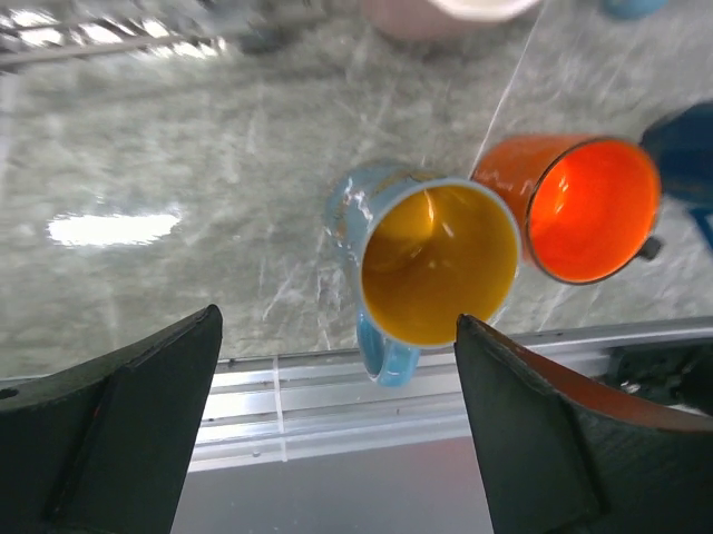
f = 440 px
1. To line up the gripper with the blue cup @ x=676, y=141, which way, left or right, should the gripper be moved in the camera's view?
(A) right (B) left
A
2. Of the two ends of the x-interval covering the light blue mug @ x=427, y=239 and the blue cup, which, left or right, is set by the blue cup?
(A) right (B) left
A
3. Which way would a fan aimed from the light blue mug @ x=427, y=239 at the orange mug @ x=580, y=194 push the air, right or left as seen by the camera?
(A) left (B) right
B
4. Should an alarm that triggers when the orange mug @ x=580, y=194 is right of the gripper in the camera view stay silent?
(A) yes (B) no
B
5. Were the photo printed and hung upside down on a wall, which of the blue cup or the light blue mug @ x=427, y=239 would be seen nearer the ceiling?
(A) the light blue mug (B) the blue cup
A
